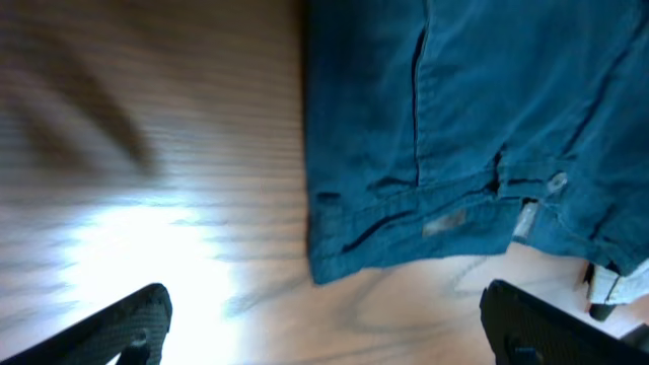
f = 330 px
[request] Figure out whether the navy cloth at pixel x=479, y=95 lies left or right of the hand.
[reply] The side of the gripper that the navy cloth at pixel x=479, y=95 is on is the right.
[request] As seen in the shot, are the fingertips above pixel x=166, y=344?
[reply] Yes.
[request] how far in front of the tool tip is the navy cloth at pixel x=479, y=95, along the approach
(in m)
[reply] Looking down the gripper's axis, the fingertips are behind the navy cloth at pixel x=479, y=95 by 0.115 m.
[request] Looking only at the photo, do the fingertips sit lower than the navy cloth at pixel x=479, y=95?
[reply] Yes.
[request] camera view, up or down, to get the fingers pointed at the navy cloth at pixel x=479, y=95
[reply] In image space, the end effector points at the navy cloth at pixel x=479, y=95 after moving up.
